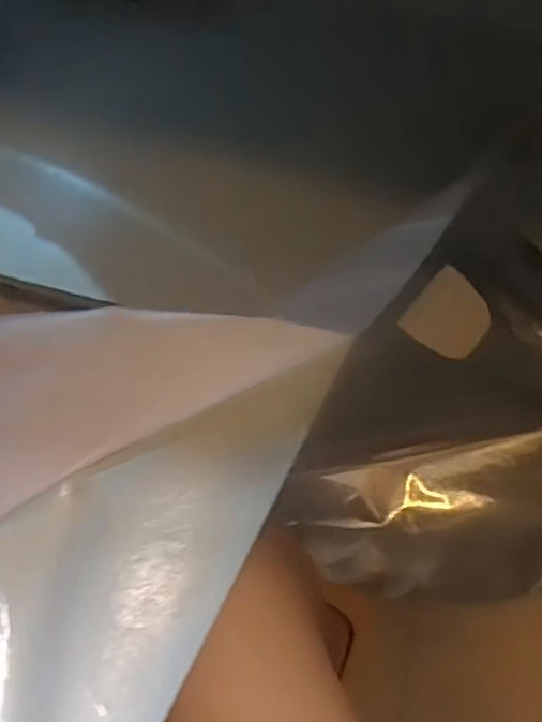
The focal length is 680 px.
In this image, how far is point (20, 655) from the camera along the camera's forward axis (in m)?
0.300

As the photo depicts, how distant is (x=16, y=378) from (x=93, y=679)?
17.8cm

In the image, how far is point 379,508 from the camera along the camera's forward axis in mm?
726

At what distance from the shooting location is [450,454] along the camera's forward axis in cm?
75.4

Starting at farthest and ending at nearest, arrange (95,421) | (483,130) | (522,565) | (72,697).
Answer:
(483,130)
(522,565)
(95,421)
(72,697)

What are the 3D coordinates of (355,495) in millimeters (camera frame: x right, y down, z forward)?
(85, 141, 730)

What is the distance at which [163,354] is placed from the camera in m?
0.398

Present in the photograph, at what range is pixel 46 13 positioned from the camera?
809 mm

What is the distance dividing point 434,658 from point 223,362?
0.524 meters

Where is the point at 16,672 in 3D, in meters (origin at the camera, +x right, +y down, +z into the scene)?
(-0.116, 0.141, 0.296)

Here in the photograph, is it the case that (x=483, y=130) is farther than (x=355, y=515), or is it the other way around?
(x=483, y=130)

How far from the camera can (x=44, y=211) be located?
2.426ft

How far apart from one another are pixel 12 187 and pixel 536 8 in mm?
589

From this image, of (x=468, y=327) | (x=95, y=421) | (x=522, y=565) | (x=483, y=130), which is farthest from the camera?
(x=483, y=130)

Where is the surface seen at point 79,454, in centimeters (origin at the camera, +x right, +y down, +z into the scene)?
(-10.8, 5.3, 37.3)

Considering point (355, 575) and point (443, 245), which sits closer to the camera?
point (355, 575)

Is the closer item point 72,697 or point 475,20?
point 72,697

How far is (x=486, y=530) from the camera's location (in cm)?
70.2

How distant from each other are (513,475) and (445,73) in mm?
453

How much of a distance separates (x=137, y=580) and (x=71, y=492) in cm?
6.8

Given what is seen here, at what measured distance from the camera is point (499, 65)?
79.4 cm

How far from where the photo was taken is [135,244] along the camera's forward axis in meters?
0.728

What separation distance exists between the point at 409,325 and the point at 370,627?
0.329 meters
